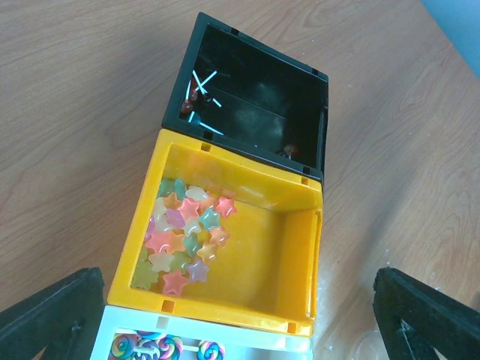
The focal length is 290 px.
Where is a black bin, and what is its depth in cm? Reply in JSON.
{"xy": [264, 99], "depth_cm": 33.2}
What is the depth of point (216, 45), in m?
0.270
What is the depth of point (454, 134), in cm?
51.4
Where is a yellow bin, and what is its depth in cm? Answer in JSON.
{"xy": [260, 285], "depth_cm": 28.7}
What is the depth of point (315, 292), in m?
0.255
